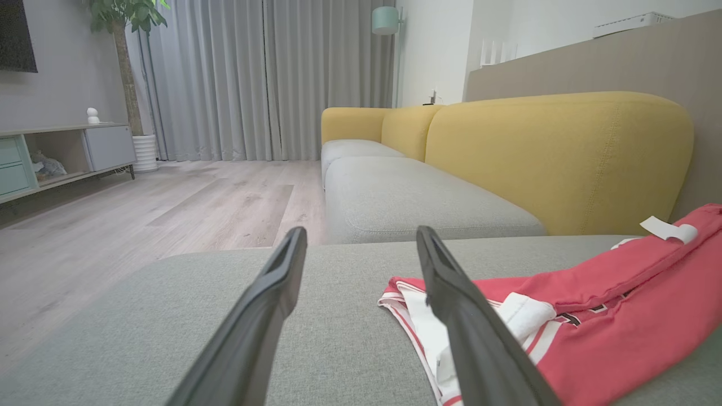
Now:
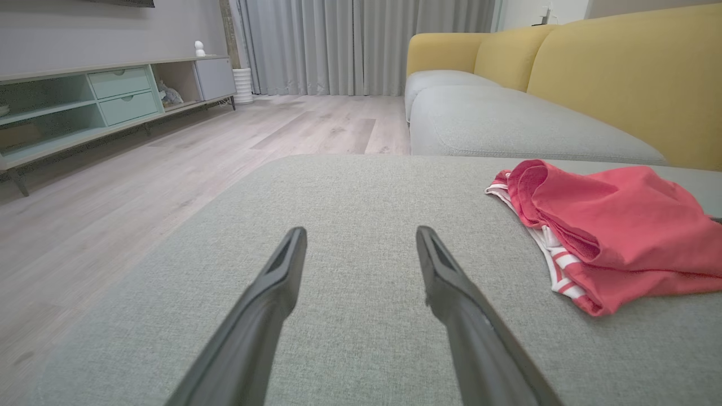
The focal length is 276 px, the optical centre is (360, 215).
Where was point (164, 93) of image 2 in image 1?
[42, 165]
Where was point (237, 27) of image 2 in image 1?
[141, 94]
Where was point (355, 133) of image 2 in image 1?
[272, 200]
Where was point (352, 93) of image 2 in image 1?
[270, 159]
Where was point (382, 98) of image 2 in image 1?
[300, 163]
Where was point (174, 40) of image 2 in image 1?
[61, 106]
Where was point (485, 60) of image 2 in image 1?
[389, 131]
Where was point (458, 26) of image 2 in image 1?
[364, 101]
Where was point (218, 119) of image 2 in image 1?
[111, 191]
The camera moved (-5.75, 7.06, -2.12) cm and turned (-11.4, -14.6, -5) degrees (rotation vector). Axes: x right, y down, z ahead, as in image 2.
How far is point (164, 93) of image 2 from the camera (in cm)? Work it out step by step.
In image 1: (42, 165)
Lens distortion: too large to triangulate
Depth ≈ 207.0 cm
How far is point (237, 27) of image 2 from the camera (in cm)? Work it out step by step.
In image 1: (141, 94)
Lens distortion: too large to triangulate
Depth ≈ 328.1 cm
